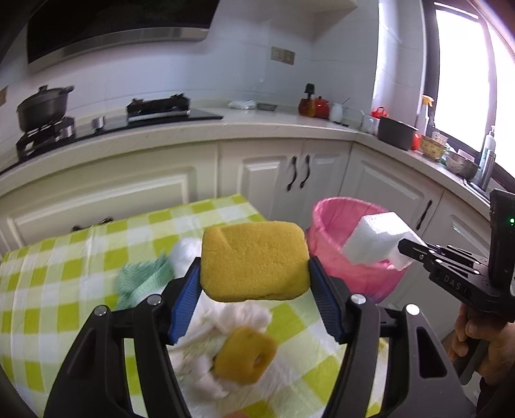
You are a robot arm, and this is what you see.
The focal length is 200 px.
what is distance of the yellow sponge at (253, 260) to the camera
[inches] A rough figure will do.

I'd say 4 in.

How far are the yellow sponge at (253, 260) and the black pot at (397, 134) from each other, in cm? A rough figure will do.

Roughly 79 cm in a straight line.

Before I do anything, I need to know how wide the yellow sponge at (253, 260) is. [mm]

Looks like 62 mm.

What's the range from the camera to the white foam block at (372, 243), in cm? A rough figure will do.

Depth: 17 cm.

